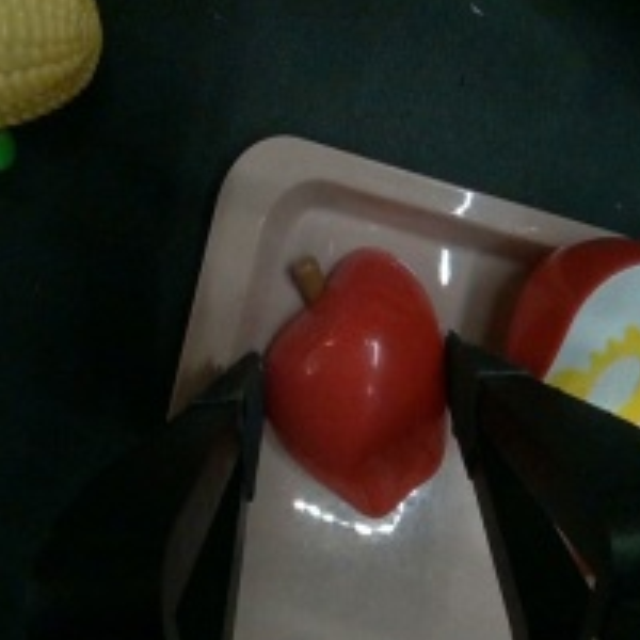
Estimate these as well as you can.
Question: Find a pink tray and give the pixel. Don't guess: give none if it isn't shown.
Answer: x=299, y=196

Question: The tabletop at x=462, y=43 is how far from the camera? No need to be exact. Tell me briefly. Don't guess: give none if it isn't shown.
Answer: The scene depth at the tabletop at x=462, y=43 is 13 cm.

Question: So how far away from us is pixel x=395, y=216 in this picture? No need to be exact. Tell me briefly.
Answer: Pixel x=395, y=216 sits 13 cm from the camera.

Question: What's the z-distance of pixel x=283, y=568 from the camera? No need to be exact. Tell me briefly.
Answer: In camera coordinates, pixel x=283, y=568 has a depth of 15 cm.

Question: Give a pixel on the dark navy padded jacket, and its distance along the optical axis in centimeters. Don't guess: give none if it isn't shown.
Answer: none

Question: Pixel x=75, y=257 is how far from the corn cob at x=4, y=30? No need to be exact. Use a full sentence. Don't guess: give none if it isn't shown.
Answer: The distance from the corn cob at x=4, y=30 to pixel x=75, y=257 is 4 cm.

